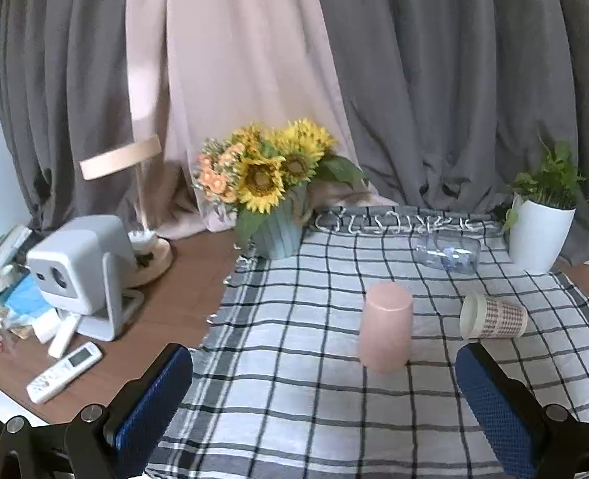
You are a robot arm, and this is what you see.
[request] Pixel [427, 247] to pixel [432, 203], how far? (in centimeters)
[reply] ~19.2 centimeters
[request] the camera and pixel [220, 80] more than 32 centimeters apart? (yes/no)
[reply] yes
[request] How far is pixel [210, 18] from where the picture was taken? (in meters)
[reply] ~0.544 meters
